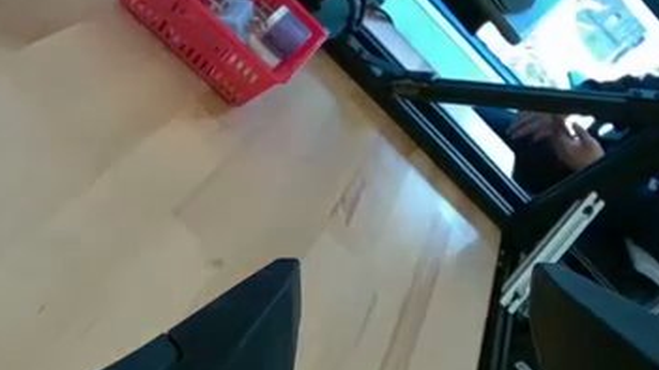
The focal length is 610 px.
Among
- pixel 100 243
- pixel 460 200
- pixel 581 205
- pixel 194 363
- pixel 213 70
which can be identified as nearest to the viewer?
pixel 194 363

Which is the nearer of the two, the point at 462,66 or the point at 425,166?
the point at 425,166

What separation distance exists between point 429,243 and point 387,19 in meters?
0.314

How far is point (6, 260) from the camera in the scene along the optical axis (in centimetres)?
32.4

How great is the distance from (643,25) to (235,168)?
10.889ft

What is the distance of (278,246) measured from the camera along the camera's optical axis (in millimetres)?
458

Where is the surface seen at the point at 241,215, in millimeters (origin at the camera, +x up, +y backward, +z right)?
(-22, -451, -64)

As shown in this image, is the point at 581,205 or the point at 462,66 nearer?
the point at 581,205

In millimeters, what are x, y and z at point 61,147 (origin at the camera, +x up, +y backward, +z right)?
(23, -381, -165)

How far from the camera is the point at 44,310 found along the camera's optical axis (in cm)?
32.2

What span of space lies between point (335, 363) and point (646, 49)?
337.8 centimetres

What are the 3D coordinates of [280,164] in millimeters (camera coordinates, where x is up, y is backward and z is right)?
(17, -510, -40)

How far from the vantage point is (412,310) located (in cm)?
52.0

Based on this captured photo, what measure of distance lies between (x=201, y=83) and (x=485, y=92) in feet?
0.956

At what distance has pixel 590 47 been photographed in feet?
10.821

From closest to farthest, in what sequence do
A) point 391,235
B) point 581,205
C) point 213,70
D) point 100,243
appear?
1. point 100,243
2. point 213,70
3. point 391,235
4. point 581,205

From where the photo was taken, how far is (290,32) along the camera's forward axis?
1.670ft

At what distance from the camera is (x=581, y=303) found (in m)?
0.084

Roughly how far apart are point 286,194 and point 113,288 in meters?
0.173

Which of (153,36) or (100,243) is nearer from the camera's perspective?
(100,243)

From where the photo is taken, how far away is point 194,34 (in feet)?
1.535

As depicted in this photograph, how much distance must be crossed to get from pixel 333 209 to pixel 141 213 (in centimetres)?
17.8

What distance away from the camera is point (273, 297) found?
88 millimetres
